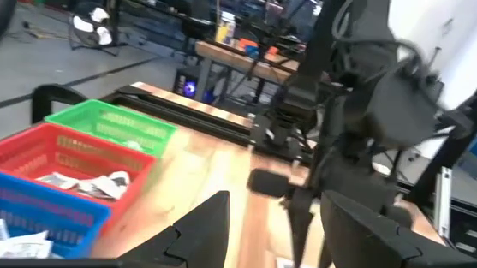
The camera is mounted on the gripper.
how far left or right do the fingers have to go to be in line with the blue bin at (x=36, y=208)
0.223 meters left
How far away along the pointing direction is the blue bin at (x=36, y=208) from the gripper fingertips?
about 0.140 meters
Up or down, in the image from the gripper's camera, to point the fingers at the blue bin at (x=36, y=208)?
down
